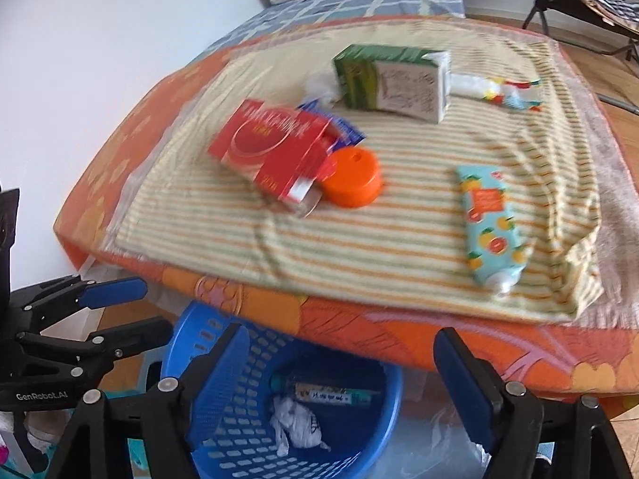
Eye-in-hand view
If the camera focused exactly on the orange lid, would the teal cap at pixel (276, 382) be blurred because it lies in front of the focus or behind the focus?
behind the focus
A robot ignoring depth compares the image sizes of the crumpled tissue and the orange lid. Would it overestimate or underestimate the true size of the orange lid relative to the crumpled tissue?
overestimate
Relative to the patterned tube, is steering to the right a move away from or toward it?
toward
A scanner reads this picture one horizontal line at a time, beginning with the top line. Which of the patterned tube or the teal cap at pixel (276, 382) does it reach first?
the patterned tube
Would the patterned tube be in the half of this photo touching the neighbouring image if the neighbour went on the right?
yes
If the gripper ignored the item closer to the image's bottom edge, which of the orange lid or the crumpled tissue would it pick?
the orange lid
